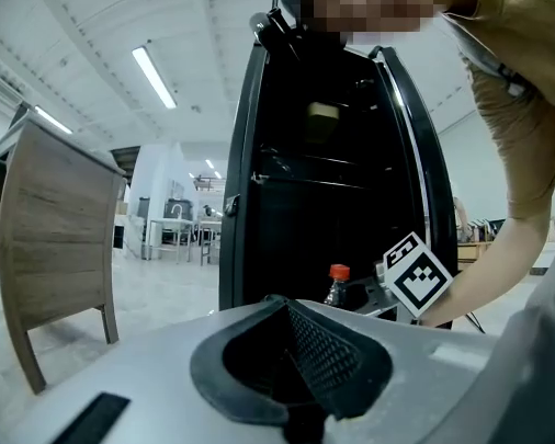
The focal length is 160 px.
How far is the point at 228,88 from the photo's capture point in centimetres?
232.2

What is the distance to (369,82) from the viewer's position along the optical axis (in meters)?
0.363

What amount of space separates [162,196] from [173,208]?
394 mm

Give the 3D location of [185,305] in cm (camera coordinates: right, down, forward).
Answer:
(-69.8, 63.5, 111.1)

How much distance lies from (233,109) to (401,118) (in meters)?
3.327

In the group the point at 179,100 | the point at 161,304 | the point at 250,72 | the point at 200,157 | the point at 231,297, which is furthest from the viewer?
the point at 200,157

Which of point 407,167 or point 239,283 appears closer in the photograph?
point 239,283

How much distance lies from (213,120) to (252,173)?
3.855 m

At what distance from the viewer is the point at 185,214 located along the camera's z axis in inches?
139.56

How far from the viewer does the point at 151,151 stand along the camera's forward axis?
3.599m

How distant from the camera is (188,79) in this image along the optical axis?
79.94 inches

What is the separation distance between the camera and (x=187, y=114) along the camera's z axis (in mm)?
2897

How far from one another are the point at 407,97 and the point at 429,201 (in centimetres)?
27.9

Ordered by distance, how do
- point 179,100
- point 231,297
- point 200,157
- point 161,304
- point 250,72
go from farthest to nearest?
point 200,157 → point 179,100 → point 161,304 → point 250,72 → point 231,297

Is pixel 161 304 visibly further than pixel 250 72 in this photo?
Yes

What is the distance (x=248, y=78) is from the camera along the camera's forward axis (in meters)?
0.267

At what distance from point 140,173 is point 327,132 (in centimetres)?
476.2

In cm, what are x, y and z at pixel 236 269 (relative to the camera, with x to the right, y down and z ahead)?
(-5.7, 6.6, 22.5)

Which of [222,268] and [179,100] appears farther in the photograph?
[179,100]

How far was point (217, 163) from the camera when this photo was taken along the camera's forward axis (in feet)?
13.136

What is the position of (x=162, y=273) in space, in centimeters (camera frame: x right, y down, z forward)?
(-156.6, 71.1, 198.9)

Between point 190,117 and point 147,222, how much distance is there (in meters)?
2.429

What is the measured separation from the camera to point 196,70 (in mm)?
1891
